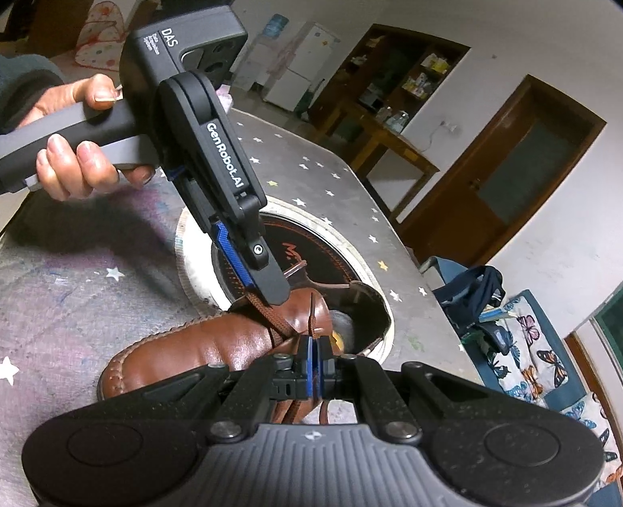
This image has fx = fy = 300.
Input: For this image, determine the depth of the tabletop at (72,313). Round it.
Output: 17 cm
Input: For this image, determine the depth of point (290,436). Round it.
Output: 5 cm
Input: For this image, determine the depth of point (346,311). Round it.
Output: 30 cm
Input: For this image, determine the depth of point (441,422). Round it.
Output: 5 cm
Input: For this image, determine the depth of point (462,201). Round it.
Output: 239 cm
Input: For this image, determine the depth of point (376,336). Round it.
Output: 26 cm
